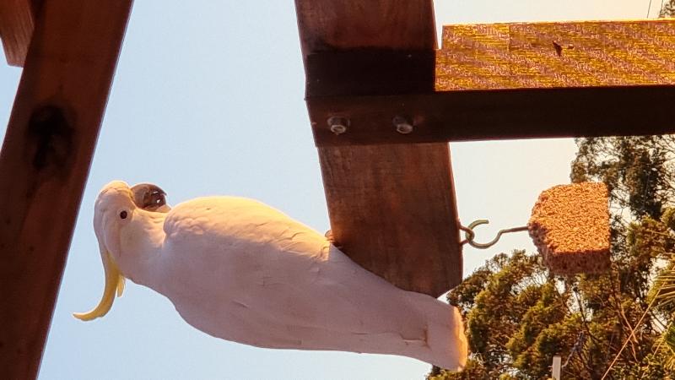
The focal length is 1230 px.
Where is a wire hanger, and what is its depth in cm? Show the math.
Position in the image: (487, 245)
Opposite edges: (464, 236), (526, 230)
Span in the image = sqrt((526 - 464)**2 + (236 - 230)**2) = 62 px
Real span ~ 7.0 cm
Distance = focal length * real span / span in the image = 1230 * 7.0 / 62 = 138.9 cm
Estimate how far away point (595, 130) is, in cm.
121.5
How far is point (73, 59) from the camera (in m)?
1.42
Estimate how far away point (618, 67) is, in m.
1.22
